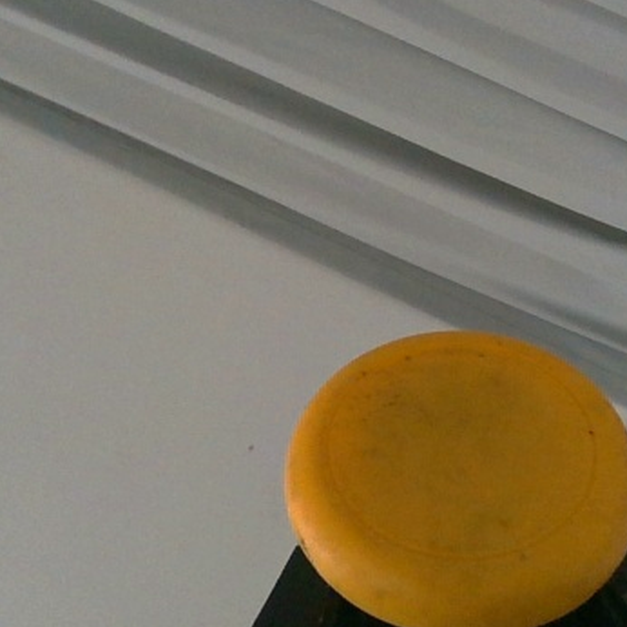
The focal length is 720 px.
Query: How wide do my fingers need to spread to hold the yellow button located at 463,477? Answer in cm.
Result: approx. 3.3 cm
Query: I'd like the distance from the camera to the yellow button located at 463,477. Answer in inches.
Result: approx. 2.8 in
